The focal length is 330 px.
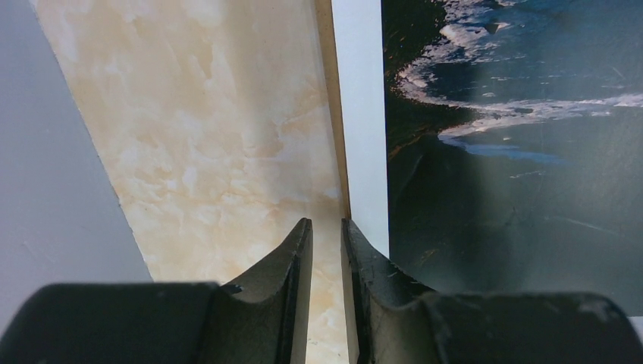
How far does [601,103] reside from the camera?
0.106m

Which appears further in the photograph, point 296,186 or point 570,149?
point 296,186

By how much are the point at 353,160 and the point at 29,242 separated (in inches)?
8.03

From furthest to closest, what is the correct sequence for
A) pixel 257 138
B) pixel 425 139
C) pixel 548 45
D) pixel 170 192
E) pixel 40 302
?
pixel 170 192 > pixel 257 138 > pixel 425 139 > pixel 548 45 > pixel 40 302

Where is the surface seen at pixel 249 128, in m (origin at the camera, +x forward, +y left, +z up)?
(0.146, 0.035, 0.024)

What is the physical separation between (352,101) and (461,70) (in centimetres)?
4.0

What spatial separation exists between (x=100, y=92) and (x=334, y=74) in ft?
0.391

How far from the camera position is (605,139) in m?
0.110

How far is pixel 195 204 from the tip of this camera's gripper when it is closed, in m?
0.075

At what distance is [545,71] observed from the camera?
10.6 centimetres

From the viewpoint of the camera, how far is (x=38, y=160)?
191 millimetres

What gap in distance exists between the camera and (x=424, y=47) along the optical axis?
11.3 cm

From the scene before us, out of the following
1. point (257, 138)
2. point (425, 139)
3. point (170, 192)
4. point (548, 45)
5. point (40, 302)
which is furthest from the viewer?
point (170, 192)

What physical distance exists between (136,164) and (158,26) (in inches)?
2.88

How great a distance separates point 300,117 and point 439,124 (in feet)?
0.182

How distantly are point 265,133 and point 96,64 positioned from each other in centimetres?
8.9

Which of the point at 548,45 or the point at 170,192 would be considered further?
the point at 170,192

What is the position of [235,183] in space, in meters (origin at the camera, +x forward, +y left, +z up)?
(0.161, 0.045, -0.001)

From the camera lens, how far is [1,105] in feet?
0.576

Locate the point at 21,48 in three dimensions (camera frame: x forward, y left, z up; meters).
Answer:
(0.163, 0.153, 0.067)

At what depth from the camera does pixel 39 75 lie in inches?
6.65

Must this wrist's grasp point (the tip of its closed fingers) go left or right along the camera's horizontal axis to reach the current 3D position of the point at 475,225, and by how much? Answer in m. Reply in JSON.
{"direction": "right", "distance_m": 0.062}

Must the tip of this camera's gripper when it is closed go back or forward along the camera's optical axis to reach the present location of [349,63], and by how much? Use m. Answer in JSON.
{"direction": "back", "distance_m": 0.027}

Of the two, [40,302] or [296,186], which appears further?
[296,186]

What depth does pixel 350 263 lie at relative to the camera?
0.317ft

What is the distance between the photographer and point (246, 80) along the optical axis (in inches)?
5.37

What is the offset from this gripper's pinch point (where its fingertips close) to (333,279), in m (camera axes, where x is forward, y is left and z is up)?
(0.021, -0.003, -0.031)
